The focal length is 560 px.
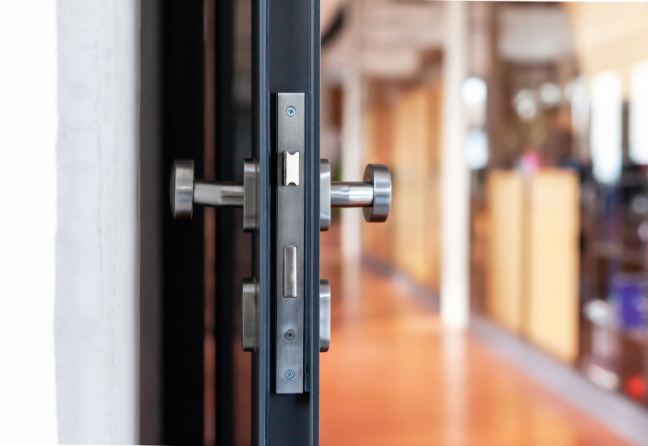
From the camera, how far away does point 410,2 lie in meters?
5.58

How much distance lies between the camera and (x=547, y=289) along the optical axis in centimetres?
330

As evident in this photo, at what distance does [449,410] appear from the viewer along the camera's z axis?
2611 millimetres

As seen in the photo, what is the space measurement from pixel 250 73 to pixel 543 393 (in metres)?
2.81

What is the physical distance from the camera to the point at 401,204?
21.0ft

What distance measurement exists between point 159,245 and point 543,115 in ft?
10.3

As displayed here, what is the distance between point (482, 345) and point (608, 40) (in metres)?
2.09

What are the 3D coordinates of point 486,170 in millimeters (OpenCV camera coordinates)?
(1197, -385, 4121)

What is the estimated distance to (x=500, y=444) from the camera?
2.25 m

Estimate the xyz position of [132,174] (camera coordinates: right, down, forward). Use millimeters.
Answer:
(-209, -53, 610)

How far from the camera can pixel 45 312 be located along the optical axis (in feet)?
1.62

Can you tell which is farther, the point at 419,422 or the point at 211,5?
the point at 419,422

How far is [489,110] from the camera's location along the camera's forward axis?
407 cm

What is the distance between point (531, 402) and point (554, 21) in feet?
7.15

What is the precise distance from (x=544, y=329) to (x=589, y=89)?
1374mm

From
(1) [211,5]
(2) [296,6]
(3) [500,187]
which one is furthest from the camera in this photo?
(3) [500,187]

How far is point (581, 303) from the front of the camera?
296 cm

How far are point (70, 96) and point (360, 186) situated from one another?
27 cm

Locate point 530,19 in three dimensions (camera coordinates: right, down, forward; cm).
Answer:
(133, -131, 360)

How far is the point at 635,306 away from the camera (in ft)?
8.53

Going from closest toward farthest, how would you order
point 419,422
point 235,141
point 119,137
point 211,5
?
point 119,137 → point 235,141 → point 211,5 → point 419,422

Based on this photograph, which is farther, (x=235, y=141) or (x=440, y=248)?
(x=440, y=248)
